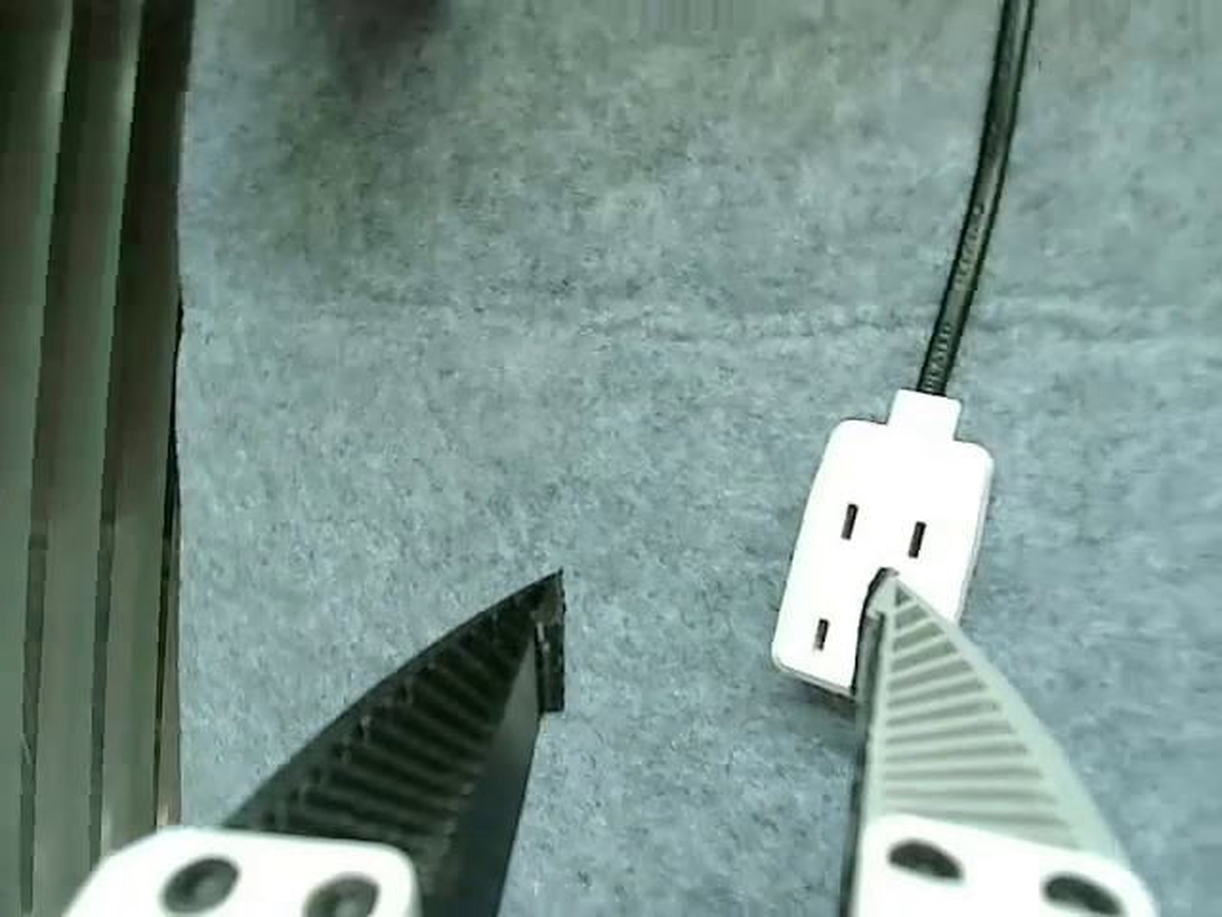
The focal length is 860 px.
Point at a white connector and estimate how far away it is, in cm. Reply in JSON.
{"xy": [898, 501], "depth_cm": 15.4}
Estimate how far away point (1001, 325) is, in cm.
16.3
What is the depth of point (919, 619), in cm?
11.2
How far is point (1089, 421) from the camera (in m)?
0.157
